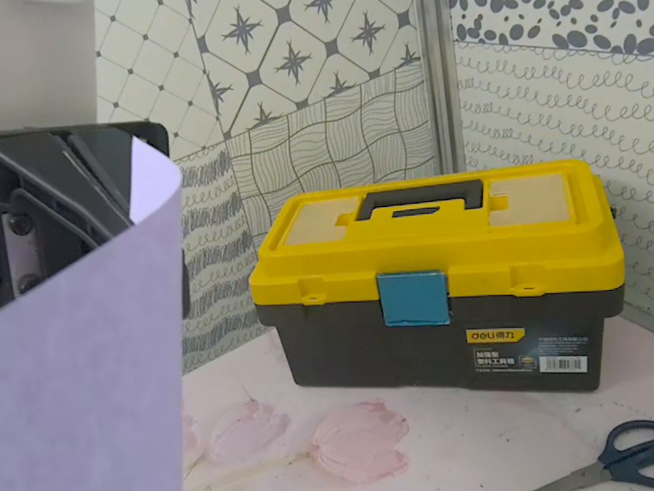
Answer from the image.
The length of the yellow toolbox is about 35 cm.
The photo places the scissors at a depth of 50 cm.
Measured point to point, the scissors at (624,462) and the yellow toolbox at (453,280) are 21 cm apart.
